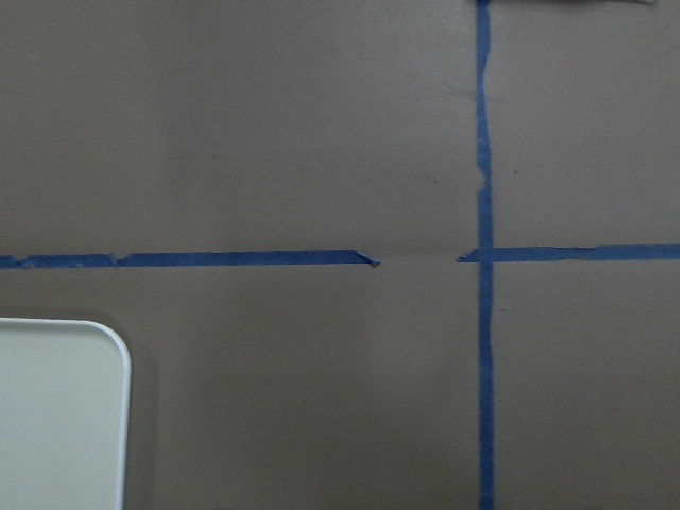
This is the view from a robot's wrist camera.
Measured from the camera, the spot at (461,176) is 34.5cm away.
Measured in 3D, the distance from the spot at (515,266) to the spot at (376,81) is 16.4cm.
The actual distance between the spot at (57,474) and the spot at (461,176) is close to 36.2cm.
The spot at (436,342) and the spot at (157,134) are 25.4cm apart.
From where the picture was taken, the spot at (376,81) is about 35.4cm away.
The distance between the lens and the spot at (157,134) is 36.6cm.
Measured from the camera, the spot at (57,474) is 35.6cm away.
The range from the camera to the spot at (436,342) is 34.1cm.
